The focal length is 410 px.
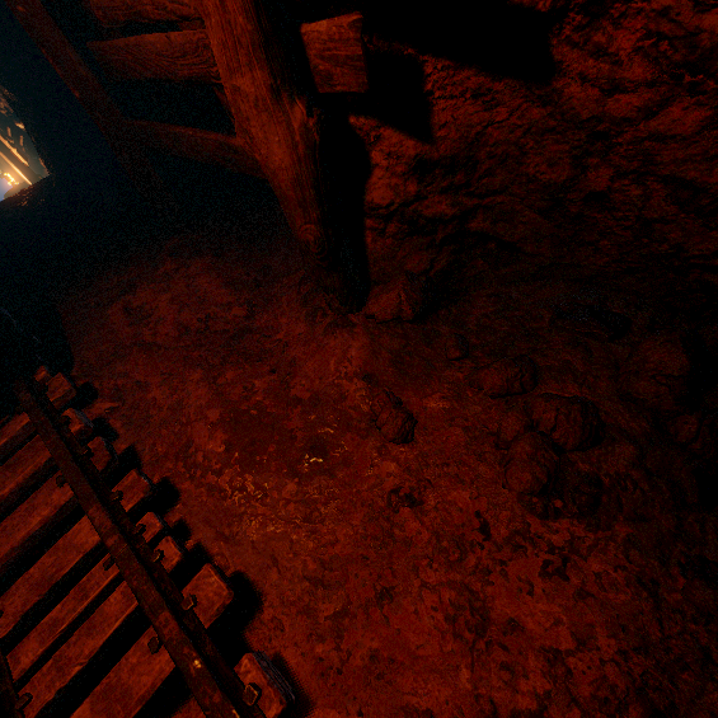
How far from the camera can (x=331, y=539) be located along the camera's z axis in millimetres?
1926

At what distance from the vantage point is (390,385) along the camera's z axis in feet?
7.46

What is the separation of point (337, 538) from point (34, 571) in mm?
1519

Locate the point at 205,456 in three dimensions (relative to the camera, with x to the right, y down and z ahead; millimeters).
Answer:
(-920, 587, 2379)

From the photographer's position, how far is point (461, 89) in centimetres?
178

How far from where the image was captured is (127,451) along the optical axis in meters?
2.65

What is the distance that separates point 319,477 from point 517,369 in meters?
1.14

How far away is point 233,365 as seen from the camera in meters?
2.80

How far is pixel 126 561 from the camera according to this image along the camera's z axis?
1.76m

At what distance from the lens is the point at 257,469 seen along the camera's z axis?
87.0 inches

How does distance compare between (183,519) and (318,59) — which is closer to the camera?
(318,59)

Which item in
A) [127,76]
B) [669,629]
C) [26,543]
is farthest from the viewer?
[127,76]

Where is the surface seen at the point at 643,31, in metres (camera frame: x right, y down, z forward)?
(0.93, -1.07, 1.40)

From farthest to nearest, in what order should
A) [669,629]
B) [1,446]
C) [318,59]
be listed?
[1,446]
[318,59]
[669,629]

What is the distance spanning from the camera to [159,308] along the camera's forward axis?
3.34 metres

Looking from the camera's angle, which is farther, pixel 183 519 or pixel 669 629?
pixel 183 519

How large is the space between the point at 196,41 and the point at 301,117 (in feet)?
2.94

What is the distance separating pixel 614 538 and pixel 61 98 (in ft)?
24.3

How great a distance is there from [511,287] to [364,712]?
223cm

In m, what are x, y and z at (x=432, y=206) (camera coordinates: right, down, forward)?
(0.39, -0.81, 2.22)

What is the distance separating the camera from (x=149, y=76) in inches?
104

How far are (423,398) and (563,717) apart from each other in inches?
53.0

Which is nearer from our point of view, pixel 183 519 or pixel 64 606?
pixel 64 606
